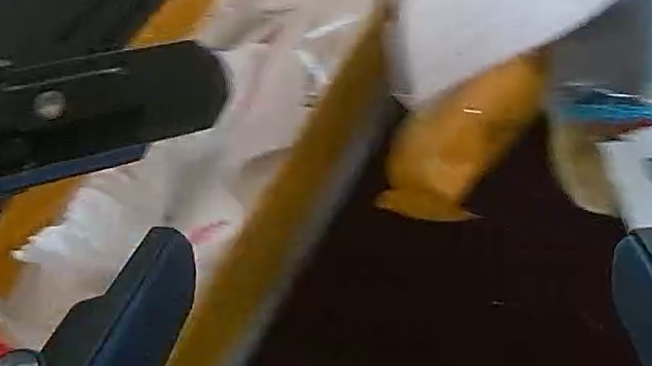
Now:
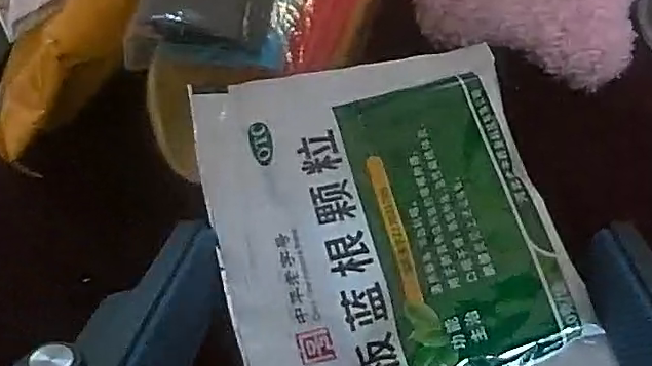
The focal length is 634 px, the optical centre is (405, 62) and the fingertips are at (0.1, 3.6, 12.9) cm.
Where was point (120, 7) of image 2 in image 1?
[528, 81]
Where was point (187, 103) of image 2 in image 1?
[593, 149]
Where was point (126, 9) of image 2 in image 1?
[535, 82]
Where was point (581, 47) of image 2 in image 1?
out of view
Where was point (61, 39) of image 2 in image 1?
[484, 109]
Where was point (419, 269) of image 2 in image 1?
out of view
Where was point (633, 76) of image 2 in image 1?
out of view
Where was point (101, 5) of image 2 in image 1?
[510, 82]
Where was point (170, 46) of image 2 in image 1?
[574, 107]
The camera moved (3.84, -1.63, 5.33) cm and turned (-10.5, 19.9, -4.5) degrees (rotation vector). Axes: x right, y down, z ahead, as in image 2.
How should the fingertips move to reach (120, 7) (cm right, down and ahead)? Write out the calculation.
Same point in image 1: (528, 81)
Lens distortion: too large to triangulate
Estimated depth ~ 14.3 cm
Right of the camera ~ -7.0 cm
Down from the camera ~ -1.3 cm
From the fingertips = (right, down, depth) - fingertips = (-7.0, -1.3, 14.3) - (0.1, 3.6, 12.9) = (-7.1, -4.9, 1.4) cm
Would the fingertips close on that exact spot? no
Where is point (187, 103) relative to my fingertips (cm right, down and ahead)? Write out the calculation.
Same point in image 1: (593, 149)
Lens distortion: too large to triangulate
Estimated depth ~ 14.0 cm
Right of the camera ~ -5.0 cm
Down from the camera ~ 0.9 cm
From the fingertips = (right, down, depth) - fingertips = (-5.0, 0.9, 14.0) - (0.1, 3.6, 12.9) = (-5.1, -2.7, 1.1) cm
Would the fingertips close on that exact spot? no
